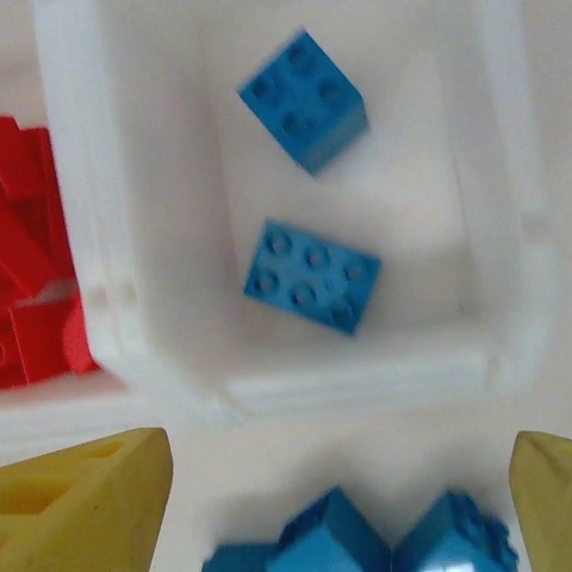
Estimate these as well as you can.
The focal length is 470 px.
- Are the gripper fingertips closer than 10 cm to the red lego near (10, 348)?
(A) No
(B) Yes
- (A) No
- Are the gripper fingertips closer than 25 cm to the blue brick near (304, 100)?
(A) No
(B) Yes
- (B) Yes
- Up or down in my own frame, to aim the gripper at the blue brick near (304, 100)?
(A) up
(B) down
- (A) up
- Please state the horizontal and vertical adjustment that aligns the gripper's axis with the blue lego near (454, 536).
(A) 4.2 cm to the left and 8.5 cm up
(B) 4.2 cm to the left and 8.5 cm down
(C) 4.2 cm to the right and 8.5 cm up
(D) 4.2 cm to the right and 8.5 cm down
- (D) 4.2 cm to the right and 8.5 cm down
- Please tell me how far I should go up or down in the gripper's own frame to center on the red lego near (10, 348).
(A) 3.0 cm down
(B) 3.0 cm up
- (A) 3.0 cm down
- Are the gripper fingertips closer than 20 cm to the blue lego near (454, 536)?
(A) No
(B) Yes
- (B) Yes
